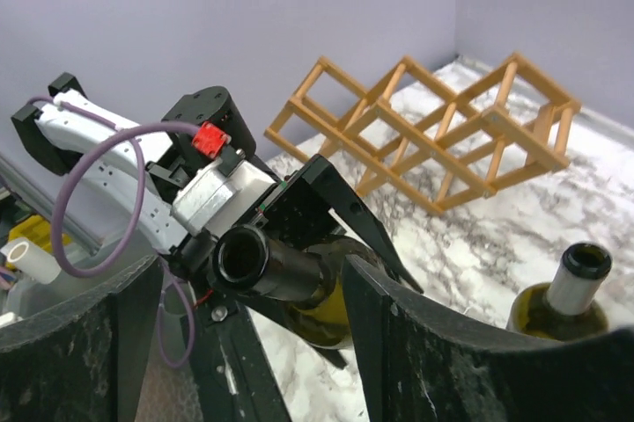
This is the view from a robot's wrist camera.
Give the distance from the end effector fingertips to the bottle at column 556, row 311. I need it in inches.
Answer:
12.3
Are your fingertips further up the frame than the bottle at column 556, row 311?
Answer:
yes
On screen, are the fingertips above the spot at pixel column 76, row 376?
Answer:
yes
